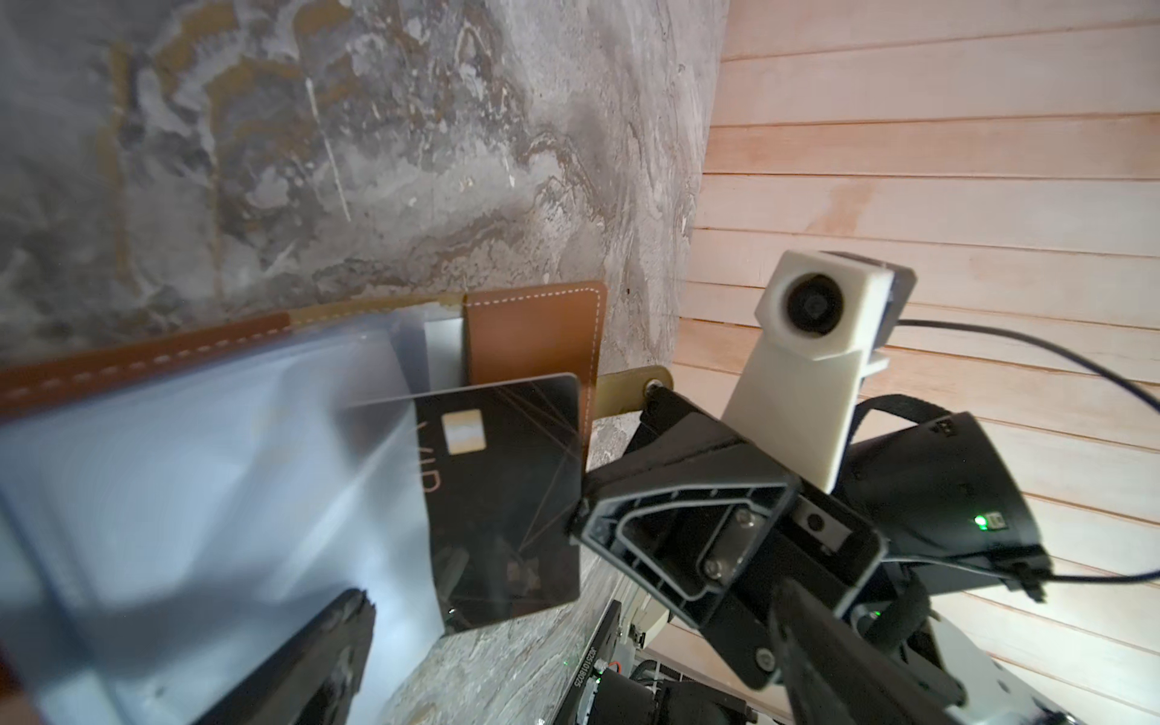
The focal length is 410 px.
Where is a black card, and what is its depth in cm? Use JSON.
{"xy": [502, 490], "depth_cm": 11.0}
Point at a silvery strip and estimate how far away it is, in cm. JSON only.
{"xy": [441, 350], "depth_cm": 11.1}
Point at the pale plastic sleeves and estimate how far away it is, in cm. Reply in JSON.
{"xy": [188, 470], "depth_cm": 6.6}
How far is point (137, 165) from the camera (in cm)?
6.3
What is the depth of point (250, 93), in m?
0.074
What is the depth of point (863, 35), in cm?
46.7
